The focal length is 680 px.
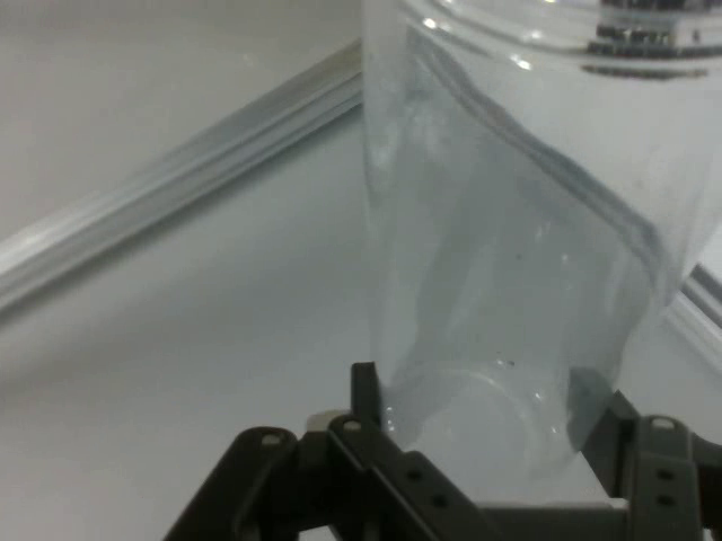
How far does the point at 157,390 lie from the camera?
816 millimetres

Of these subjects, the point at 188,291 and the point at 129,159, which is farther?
the point at 129,159

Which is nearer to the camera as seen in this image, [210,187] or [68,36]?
[210,187]

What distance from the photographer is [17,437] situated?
0.823 meters

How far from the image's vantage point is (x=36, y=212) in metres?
1.010

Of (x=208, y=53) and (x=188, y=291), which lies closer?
(x=188, y=291)

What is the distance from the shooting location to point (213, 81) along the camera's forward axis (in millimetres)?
1097

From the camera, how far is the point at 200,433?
769 mm

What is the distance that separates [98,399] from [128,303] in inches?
5.43

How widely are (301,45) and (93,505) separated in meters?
0.739

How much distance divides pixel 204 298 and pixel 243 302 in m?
0.056

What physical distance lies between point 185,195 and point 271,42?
313 millimetres

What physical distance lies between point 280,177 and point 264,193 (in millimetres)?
33

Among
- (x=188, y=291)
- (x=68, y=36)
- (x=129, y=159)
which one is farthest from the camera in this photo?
(x=68, y=36)

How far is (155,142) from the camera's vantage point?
1048 millimetres

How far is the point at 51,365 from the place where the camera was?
87.9 centimetres

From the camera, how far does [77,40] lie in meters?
1.184

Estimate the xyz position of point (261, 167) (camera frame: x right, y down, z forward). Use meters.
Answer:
(-0.147, -0.150, 0.997)

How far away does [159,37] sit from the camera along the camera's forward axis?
1.161 meters

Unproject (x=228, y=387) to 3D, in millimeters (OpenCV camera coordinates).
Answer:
(-155, 137, 794)

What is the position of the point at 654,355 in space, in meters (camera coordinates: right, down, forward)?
(0.303, 0.089, 0.711)

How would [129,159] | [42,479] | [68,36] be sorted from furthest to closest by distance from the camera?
[68,36]
[129,159]
[42,479]

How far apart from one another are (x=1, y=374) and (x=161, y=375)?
232mm
